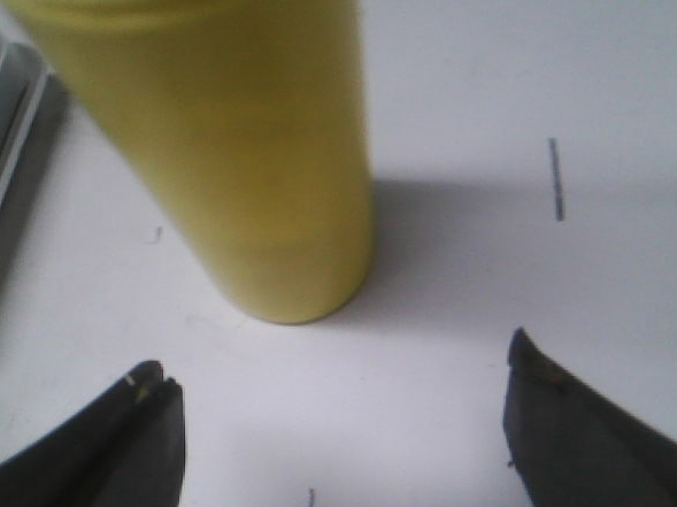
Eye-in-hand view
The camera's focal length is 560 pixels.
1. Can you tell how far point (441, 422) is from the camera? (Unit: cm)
Somewhere near 18.6 cm.
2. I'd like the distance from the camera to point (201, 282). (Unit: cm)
Its depth is about 21.1 cm.
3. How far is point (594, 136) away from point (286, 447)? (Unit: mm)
roughly 171 mm
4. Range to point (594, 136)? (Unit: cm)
Estimated at 23.3 cm.
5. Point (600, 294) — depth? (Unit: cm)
Point (600, 294) sits about 20.3 cm away.
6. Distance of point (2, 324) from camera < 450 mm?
Yes.
